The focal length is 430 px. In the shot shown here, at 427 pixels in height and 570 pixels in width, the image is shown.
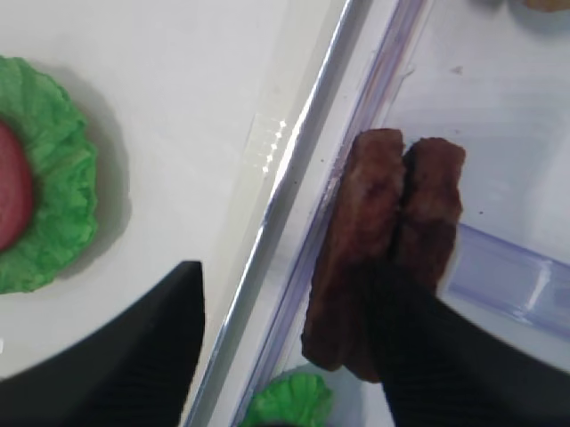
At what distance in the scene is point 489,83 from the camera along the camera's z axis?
0.200 meters

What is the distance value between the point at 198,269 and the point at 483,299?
6.19 inches

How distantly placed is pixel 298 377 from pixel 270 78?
0.493 ft

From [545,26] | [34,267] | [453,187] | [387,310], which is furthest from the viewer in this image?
[34,267]

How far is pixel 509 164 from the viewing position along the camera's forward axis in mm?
203

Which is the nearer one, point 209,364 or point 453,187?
point 453,187

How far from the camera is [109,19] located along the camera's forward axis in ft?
0.711

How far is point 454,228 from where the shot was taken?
12.2 centimetres

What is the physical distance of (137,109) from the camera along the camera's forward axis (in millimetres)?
221

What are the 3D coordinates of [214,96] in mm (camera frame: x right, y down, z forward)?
(-36, -51, 216)

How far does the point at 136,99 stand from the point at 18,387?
0.594 ft

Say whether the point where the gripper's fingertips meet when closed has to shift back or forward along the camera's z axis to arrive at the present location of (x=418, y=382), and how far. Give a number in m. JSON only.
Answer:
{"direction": "back", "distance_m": 0.038}

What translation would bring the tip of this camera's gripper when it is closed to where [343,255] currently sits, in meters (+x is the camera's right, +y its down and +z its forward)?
(0.016, -0.009, 0.002)

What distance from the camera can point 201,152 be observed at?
22.0 centimetres

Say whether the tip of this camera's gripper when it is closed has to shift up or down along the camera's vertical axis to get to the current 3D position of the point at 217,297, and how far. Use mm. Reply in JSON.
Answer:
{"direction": "down", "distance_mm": 27}

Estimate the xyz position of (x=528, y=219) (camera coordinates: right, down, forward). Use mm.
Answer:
(113, 9, 205)

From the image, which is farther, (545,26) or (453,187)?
(545,26)

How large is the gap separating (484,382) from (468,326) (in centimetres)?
2.2

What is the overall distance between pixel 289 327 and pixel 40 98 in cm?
16.5

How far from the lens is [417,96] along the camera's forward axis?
0.205 meters

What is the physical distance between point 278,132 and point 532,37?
12.1cm

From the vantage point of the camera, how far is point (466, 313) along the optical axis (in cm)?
21.5

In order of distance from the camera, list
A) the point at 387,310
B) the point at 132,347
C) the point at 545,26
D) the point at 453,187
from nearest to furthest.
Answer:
the point at 132,347, the point at 387,310, the point at 453,187, the point at 545,26

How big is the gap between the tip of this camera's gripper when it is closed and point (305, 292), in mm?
106

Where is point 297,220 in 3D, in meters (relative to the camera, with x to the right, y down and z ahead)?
(0.005, 0.011, 0.221)

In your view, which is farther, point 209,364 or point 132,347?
point 209,364

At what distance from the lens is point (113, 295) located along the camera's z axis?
0.237m
